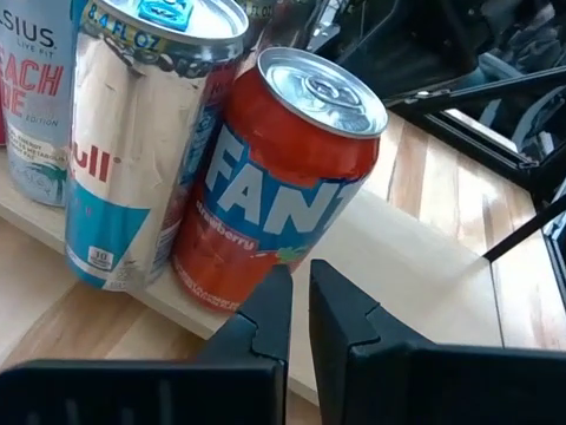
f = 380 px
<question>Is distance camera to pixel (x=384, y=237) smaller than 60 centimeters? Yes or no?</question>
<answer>yes</answer>
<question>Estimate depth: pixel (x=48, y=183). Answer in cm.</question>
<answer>18.7 centimeters</answer>
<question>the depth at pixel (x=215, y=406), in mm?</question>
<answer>36 millimeters</answer>
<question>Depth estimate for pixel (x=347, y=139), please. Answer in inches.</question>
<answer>5.2 inches</answer>
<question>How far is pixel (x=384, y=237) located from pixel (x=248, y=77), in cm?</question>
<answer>21.1 centimeters</answer>
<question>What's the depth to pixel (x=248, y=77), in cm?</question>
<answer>13.5 centimeters</answer>
